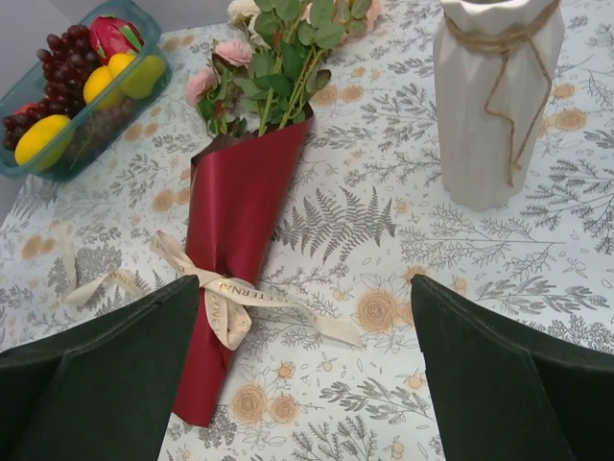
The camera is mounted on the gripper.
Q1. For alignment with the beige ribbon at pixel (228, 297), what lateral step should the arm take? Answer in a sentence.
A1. The sideways correction needed to align the end effector with the beige ribbon at pixel (228, 297) is 8.0cm to the left.

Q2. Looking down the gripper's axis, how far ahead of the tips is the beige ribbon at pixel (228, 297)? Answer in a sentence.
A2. The beige ribbon at pixel (228, 297) lies ahead of the gripper tips, along the gripper axis, by 11.9cm.

